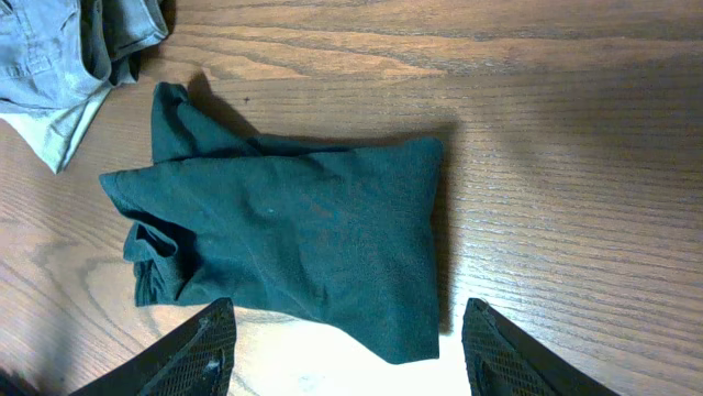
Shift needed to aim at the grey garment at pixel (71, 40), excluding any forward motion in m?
Roughly 0.234 meters left and 0.067 meters up.
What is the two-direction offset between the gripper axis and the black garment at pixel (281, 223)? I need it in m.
It's 0.043 meters left and 0.038 meters down in the gripper's frame.
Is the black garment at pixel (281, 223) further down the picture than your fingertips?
No.
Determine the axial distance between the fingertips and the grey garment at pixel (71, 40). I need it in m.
The grey garment at pixel (71, 40): 0.250 meters.
